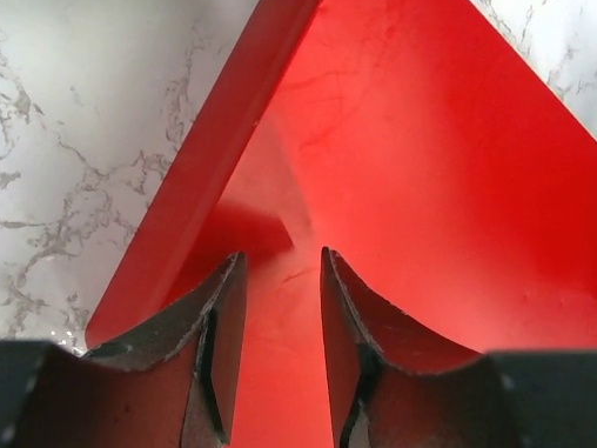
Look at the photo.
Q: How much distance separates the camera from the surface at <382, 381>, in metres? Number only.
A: 0.063
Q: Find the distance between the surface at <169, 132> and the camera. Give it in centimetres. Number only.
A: 19.5
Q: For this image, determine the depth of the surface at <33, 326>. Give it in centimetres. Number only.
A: 18.7
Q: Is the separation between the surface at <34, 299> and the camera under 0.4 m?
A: Yes
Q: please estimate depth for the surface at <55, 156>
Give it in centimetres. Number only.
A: 17.5
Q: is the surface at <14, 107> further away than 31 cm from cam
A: No
